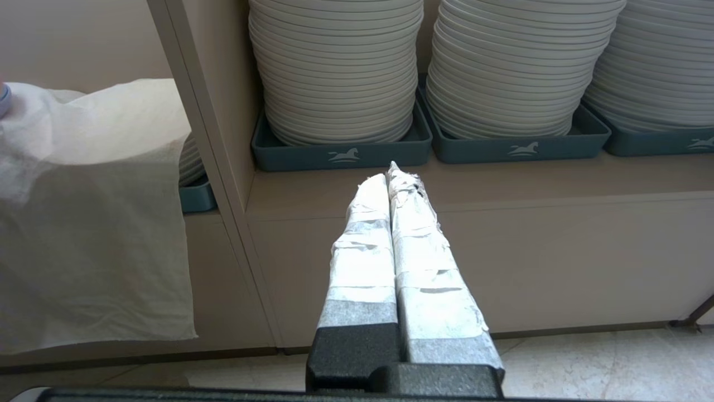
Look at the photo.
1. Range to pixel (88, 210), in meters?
0.428 m
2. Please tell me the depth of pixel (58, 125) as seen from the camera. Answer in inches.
18.6 in
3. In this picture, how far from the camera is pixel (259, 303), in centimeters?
57.2 cm
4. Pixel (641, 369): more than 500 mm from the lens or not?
yes
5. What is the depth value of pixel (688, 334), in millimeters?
716 mm
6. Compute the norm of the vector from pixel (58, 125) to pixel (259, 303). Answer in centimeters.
37.3 cm
